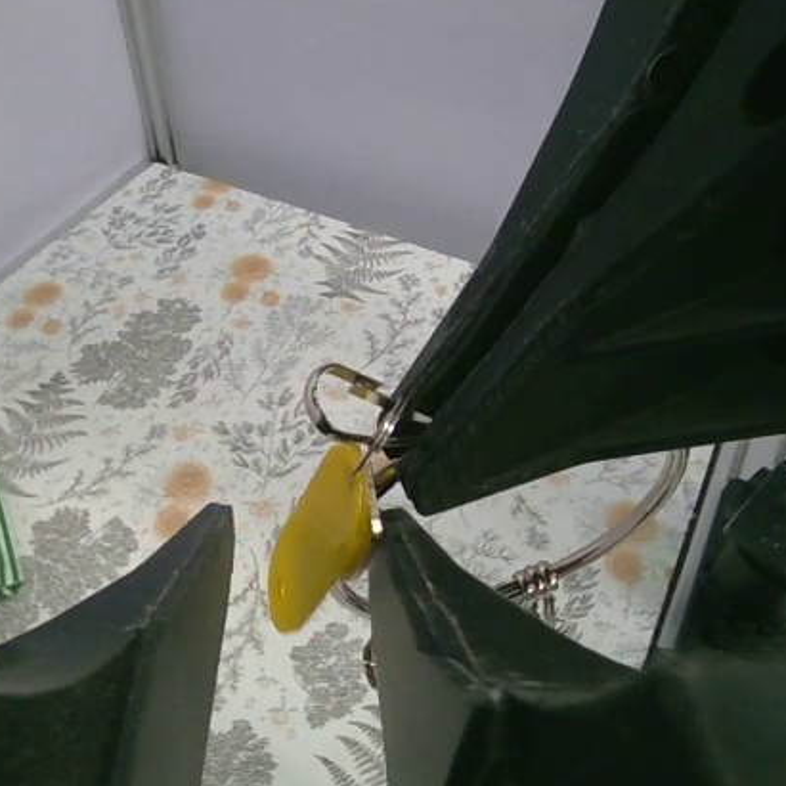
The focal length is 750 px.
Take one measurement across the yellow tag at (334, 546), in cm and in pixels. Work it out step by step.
Actual size ~ 1.7 cm
Opposite edges: (289, 520), (364, 564)
Size in the image = sqrt((364 - 289)**2 + (564 - 520)**2) = 87 px
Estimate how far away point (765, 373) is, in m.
0.124
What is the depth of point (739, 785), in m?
0.031
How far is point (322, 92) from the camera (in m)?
0.804
